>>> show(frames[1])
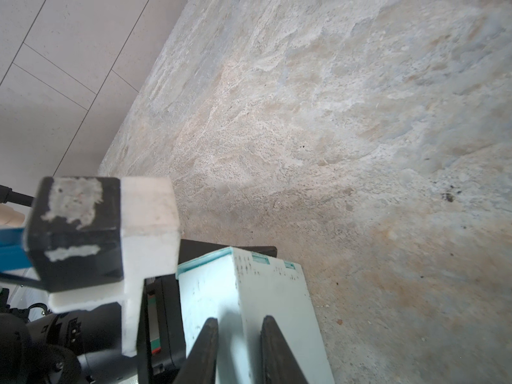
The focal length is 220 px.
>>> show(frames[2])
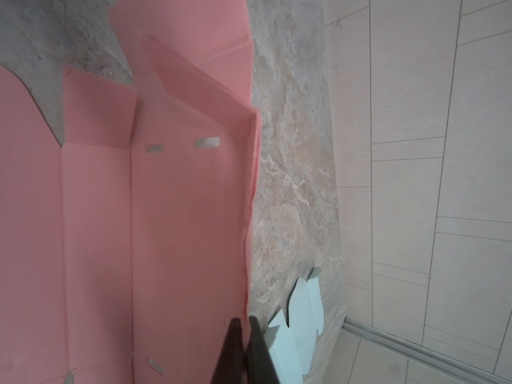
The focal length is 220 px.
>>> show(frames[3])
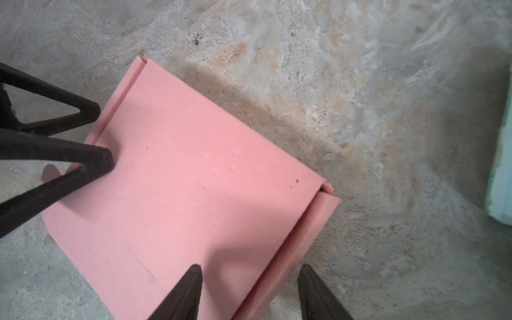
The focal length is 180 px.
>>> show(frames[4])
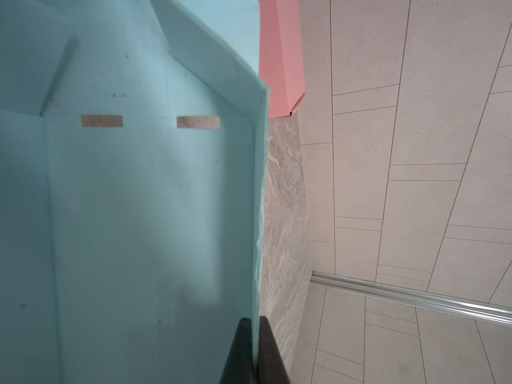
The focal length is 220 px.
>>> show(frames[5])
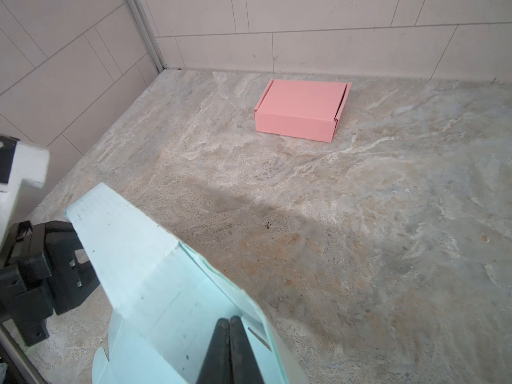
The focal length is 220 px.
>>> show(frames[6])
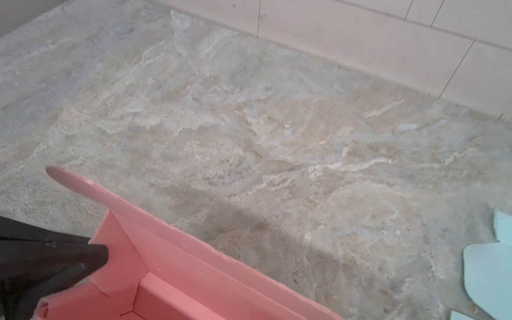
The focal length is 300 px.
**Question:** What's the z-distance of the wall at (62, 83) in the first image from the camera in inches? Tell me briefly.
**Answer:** Around 15.9 inches.

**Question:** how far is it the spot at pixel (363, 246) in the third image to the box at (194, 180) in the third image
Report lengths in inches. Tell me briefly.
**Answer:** Straight line: 4.7 inches.

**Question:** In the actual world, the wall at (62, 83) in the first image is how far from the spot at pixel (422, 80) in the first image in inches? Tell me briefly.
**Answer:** 22.3 inches or so.

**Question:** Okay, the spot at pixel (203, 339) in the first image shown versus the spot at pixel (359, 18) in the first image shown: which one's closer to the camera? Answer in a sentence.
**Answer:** That would be the spot at pixel (203, 339) in the first image shown.

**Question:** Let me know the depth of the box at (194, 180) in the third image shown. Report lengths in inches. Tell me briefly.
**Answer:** Roughly 4.3 inches from the viewpoint.

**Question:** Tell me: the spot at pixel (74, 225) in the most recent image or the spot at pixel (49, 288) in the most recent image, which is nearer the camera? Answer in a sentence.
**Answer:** I'd say the spot at pixel (49, 288) in the most recent image.

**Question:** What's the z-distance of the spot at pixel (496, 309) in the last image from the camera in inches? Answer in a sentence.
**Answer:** I'd say 10.9 inches.

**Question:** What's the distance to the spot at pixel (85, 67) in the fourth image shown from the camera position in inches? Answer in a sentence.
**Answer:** It's 3.7 inches away.

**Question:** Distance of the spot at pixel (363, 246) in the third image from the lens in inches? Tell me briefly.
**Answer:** 4.8 inches or so.

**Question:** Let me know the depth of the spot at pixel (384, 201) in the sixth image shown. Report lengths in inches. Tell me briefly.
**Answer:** Roughly 14.0 inches from the viewpoint.

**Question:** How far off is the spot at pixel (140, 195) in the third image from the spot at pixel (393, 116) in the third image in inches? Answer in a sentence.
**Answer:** My estimate is 7.2 inches.

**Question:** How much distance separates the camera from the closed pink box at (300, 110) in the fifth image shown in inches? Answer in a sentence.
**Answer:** It's 16.7 inches away.

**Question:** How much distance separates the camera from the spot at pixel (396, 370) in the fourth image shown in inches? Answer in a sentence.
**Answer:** Its depth is about 21.1 inches.

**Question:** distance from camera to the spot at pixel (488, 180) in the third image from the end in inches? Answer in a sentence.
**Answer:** That's 18.3 inches.

